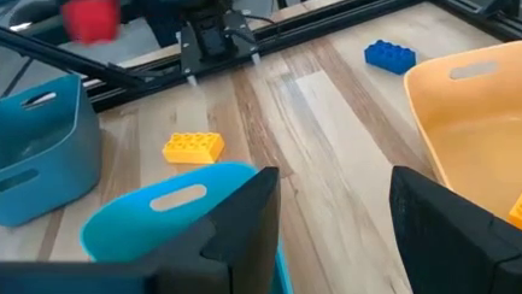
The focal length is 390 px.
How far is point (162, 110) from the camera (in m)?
0.573
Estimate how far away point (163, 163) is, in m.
0.472
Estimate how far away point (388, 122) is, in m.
0.436
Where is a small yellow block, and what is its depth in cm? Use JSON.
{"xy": [193, 146], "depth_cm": 44.6}
